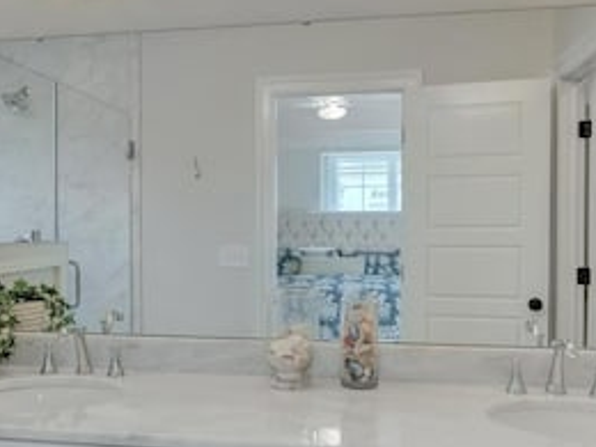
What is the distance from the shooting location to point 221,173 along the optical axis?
210 centimetres

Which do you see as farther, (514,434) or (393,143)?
(393,143)

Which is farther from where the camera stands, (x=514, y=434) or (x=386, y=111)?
(x=386, y=111)

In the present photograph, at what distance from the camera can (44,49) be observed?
2.21 metres

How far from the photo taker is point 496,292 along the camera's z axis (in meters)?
1.97

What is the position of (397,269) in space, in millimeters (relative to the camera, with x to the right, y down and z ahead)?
(271, 129, 1987)

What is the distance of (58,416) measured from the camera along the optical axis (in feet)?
5.31

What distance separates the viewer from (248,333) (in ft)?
6.81

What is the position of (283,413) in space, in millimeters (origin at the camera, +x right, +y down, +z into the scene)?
(-38, 442, 1637)

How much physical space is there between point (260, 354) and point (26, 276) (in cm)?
81

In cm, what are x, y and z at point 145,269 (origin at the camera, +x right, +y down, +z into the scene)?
(-46, 14, 212)

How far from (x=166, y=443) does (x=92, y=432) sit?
6.6 inches

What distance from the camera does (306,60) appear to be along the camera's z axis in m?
2.07

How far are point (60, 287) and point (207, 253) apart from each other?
507 mm

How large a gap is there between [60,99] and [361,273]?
3.55 ft

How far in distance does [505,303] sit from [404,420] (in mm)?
545

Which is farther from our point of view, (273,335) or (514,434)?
(273,335)

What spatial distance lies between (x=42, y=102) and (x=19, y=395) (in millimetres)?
910

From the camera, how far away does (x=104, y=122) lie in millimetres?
2175

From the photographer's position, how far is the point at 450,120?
78.1 inches

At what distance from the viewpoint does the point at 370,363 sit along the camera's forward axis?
1887 mm
